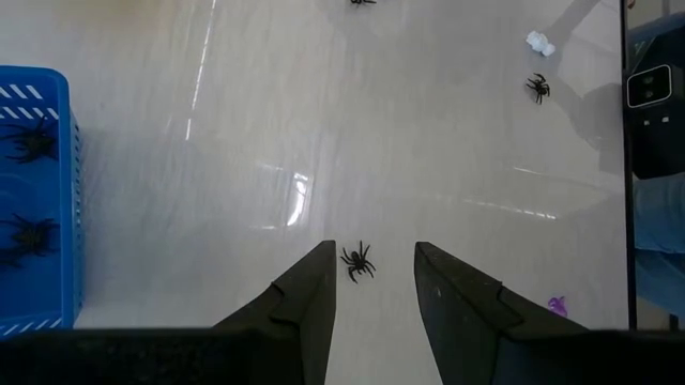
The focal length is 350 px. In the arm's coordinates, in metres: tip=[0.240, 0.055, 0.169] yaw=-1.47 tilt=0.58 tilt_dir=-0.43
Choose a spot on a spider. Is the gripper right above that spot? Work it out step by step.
Spider: at (359, 260)
Spot straight below the gripper: (290, 250)
Error right in the picture ≈ 0.059 m
Error up in the picture ≈ -0.009 m
Picture right, in the arm's axes = (cos(yaw), sin(yaw)) = (cos(-1.47), sin(-1.47)) = (0.101, -0.995)
Picture up, in the arm's axes = (-sin(yaw), cos(yaw)) = (0.995, 0.101)
Move = error right · picture right + error up · picture up = 0.059 · (0.101, -0.995) + (-0.009) · (0.995, 0.101) = (-0.003, -0.060) m
Goal = tip + move = (0.240, 0.055) + (-0.003, -0.060) = (0.237, -0.005) m
Distance to move = √((-0.003)² + (-0.060)²) = 0.060 m
Lined up (within 0.02 m)? 0.060 ≥ 0.02, so no
